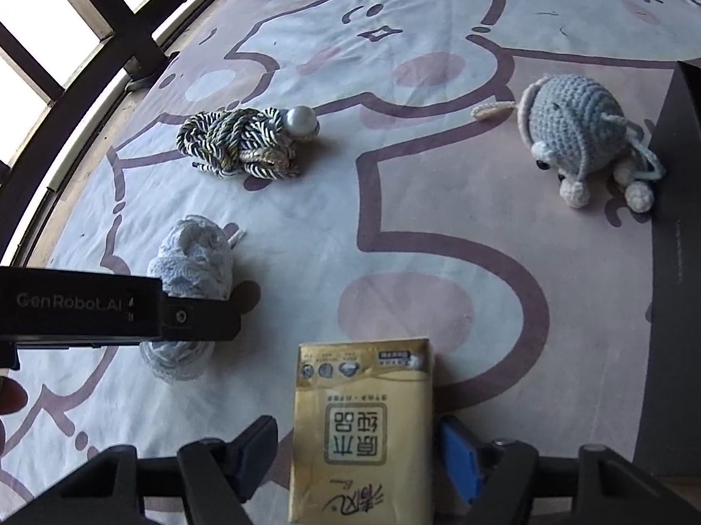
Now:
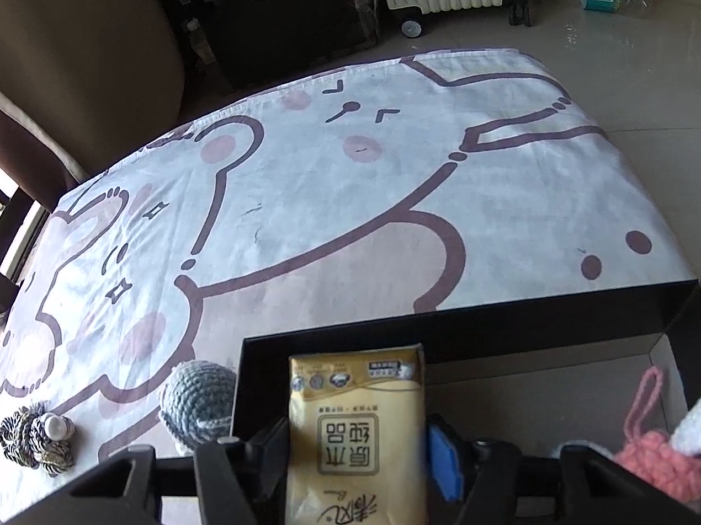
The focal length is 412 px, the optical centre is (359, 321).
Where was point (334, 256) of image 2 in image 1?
[644, 70]
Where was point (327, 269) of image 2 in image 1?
[642, 76]
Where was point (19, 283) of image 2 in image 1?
[169, 53]
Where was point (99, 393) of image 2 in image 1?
[359, 106]
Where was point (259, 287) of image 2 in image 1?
[576, 65]
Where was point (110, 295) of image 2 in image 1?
[365, 36]
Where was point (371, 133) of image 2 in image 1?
[644, 7]
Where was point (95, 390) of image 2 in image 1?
[353, 104]
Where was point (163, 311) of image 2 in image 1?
[457, 54]
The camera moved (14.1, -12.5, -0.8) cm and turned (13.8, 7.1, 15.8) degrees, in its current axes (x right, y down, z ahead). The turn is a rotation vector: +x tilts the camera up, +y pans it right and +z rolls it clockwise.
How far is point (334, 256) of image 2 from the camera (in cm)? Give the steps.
In image 1: (644, 70)
Lens distortion: too large to triangulate
Depth ≈ 26.7 cm
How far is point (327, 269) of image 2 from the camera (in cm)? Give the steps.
In image 1: (642, 76)
Lens distortion: too large to triangulate
Depth ≈ 26.3 cm
